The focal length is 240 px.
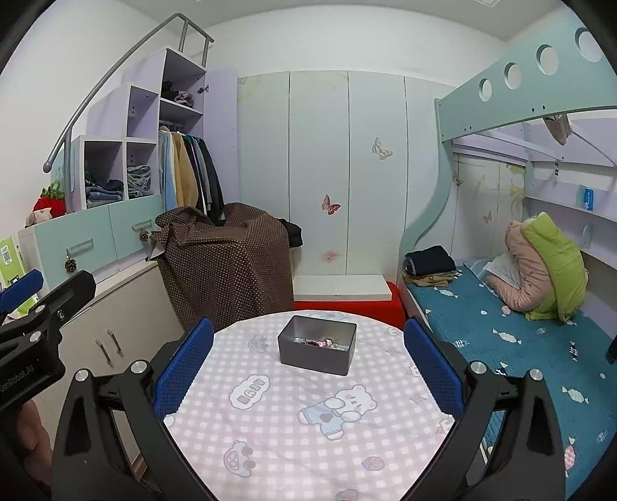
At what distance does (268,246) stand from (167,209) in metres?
0.574

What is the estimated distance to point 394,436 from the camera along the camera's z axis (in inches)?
10.49

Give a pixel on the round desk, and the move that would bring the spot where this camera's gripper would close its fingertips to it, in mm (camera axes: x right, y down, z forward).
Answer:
(270, 420), offset (-63, 242, 186)

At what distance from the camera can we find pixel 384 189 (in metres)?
1.479

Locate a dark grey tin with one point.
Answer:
(317, 345)

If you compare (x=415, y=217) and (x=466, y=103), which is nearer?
(x=466, y=103)

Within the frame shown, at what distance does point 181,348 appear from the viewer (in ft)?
0.254

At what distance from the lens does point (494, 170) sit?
130.1 centimetres

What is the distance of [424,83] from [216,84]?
145.4 cm

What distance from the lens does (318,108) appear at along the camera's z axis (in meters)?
1.365

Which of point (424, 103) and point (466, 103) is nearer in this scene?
point (466, 103)

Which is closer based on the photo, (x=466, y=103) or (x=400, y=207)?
(x=466, y=103)

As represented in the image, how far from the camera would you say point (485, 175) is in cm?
132.7

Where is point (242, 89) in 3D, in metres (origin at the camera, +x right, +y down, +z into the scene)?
(-0.464, -1.139, 1.349)

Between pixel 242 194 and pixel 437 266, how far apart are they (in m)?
1.360

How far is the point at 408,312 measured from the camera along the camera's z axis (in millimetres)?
1335

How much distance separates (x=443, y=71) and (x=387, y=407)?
6.472ft

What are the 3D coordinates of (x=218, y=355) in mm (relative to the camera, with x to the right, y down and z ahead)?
(-202, 235, 472)

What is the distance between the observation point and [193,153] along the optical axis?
1.214 m
